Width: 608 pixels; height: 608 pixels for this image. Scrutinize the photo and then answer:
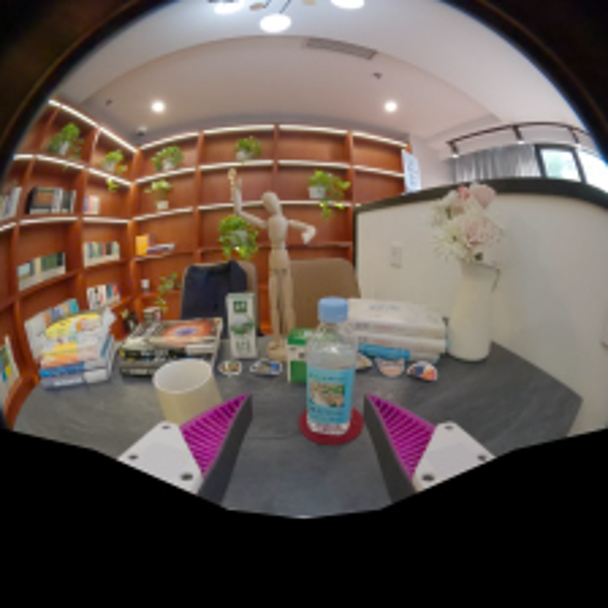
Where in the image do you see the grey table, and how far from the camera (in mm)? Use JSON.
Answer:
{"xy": [299, 449], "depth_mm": 247}

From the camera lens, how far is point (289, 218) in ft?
7.94

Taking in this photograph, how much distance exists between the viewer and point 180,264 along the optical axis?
2330mm

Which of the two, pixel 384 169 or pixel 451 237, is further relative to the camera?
pixel 384 169

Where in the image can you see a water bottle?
(332,373)

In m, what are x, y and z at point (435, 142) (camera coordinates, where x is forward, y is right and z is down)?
(2.060, 1.606, -1.977)

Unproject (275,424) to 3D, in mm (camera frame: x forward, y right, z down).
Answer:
(289, -41, 165)

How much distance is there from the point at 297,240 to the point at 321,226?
314mm

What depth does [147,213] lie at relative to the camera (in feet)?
6.46

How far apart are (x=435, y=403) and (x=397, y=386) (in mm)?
76

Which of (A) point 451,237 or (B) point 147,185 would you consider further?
(B) point 147,185

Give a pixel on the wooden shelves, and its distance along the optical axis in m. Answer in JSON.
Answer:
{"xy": [164, 191], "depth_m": 2.005}

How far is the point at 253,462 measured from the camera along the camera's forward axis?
0.22 metres

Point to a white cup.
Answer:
(188, 389)

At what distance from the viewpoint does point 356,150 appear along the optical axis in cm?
231.3

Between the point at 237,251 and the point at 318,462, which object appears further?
the point at 237,251

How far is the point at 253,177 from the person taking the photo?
7.253ft

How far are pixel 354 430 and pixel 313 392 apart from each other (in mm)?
88

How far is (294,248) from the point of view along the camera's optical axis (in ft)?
8.25

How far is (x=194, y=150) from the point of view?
1.99 m

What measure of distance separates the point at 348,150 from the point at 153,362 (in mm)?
2601
